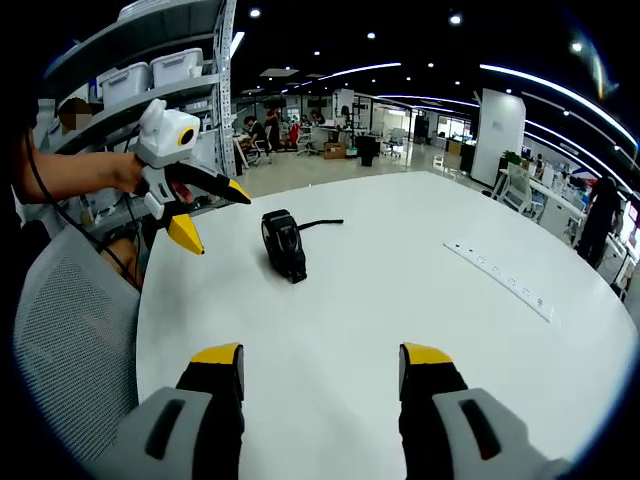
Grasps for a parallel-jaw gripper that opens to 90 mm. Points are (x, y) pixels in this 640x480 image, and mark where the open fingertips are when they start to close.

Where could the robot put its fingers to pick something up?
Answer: [[261, 242], [301, 229]]

